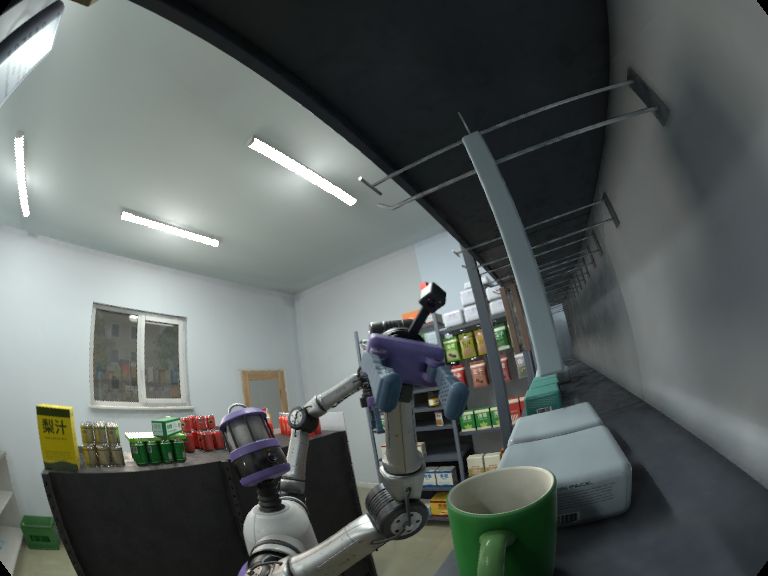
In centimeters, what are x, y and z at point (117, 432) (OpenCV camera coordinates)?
(-122.6, 66.5, 76.7)

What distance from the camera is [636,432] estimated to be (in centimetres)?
27.9

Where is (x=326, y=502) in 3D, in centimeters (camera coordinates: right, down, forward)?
(-36.9, 137.8, 143.6)

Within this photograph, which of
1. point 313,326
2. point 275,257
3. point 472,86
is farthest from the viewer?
point 313,326

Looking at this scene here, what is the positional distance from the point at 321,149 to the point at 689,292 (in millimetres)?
2204

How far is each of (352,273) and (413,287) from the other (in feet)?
3.544

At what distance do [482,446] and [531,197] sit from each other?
8.994ft

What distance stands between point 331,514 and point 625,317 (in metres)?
1.917

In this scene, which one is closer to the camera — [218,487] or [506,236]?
[506,236]

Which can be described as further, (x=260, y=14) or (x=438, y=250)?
(x=438, y=250)

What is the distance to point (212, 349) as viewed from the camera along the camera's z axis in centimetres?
332.5

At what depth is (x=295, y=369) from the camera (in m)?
4.476

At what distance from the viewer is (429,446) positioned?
107.05 inches

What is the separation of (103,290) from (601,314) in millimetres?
4232

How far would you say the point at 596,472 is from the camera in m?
0.165

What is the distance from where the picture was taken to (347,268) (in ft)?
13.945

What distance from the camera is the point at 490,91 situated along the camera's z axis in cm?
22.9

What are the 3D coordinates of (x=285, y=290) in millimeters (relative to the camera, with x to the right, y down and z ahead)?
(-1694, 43, 4683)

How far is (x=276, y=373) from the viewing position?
4.126 metres

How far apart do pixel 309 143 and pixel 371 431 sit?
8.778 feet

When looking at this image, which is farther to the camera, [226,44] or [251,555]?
[251,555]

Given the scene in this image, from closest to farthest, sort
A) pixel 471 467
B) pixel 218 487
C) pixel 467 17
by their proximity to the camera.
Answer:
pixel 467 17
pixel 218 487
pixel 471 467

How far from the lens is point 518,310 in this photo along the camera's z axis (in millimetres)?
598
